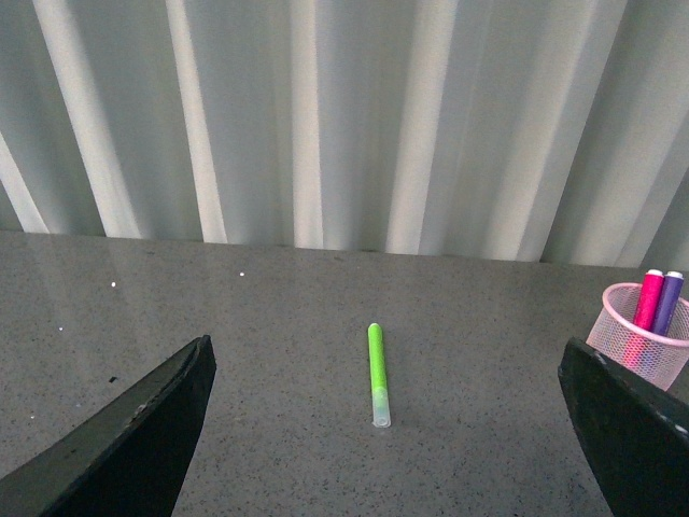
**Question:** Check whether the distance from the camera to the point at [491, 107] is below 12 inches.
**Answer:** no

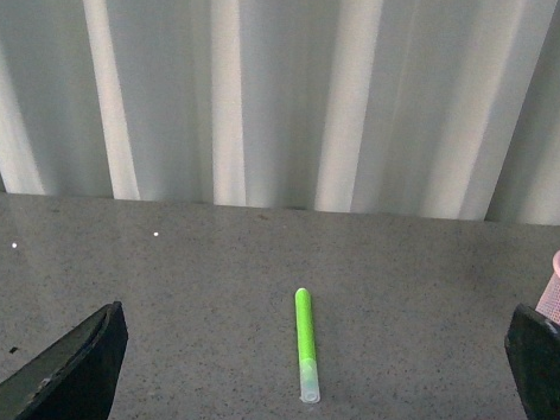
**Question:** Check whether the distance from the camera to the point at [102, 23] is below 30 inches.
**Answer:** yes

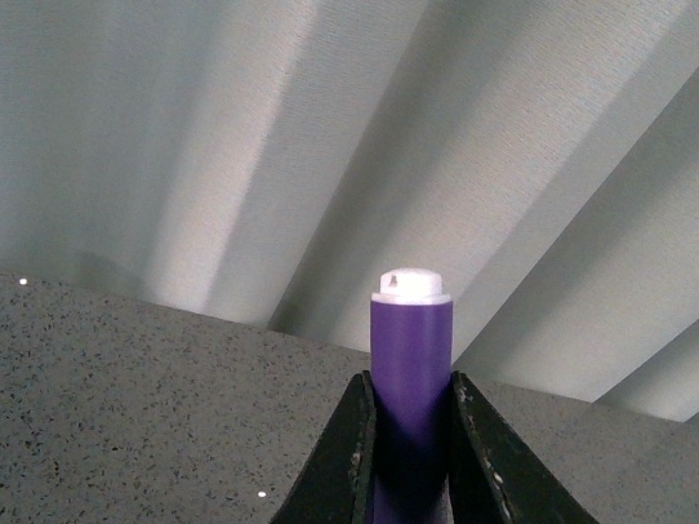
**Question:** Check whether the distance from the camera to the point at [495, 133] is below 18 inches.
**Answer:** yes

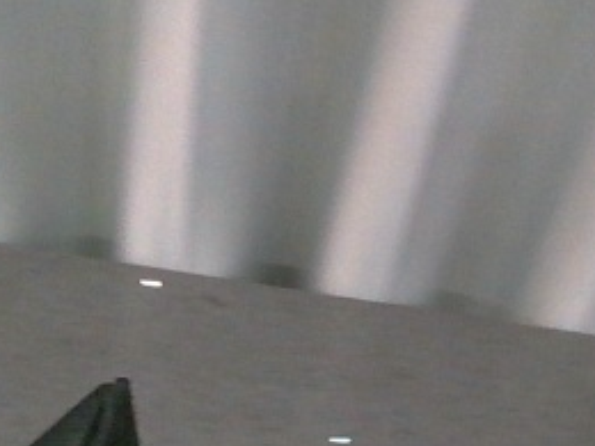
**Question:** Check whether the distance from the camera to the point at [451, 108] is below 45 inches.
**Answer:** yes

